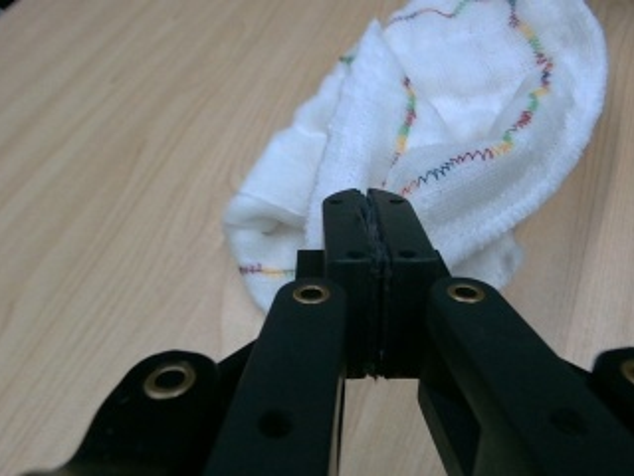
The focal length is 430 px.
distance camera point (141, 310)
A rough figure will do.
20 centimetres
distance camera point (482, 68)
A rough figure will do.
22 centimetres
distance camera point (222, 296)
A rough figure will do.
20 centimetres
